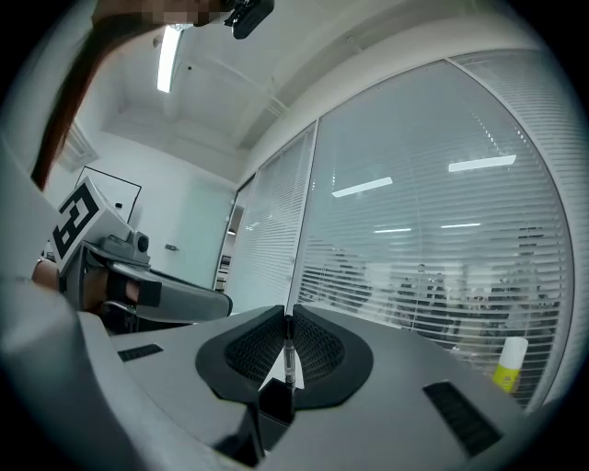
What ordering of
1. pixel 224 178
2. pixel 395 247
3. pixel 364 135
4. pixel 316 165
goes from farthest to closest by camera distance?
pixel 224 178 → pixel 316 165 → pixel 364 135 → pixel 395 247

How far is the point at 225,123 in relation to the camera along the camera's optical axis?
6.584 feet

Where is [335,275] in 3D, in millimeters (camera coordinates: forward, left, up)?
(521, -157, -165)

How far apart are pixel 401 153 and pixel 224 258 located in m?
2.443

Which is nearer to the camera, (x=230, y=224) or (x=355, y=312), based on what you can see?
(x=355, y=312)

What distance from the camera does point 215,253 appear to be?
6.738 feet

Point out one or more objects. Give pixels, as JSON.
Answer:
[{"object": "thin dark marker", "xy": [290, 353]}, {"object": "pen holder", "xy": [275, 403]}]

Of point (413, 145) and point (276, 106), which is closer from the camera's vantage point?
point (413, 145)

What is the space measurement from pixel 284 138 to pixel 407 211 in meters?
1.455

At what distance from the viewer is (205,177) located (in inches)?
79.53

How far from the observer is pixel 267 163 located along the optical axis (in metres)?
1.566

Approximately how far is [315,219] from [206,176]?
2.274 m

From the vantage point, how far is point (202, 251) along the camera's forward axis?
1.932 metres

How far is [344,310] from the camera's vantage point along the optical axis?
446mm

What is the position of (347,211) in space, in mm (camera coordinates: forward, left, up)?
(565, -221, 95)

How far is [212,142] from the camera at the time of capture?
6.950ft

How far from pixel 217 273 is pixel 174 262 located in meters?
0.691

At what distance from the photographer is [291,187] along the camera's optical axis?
3.169 ft
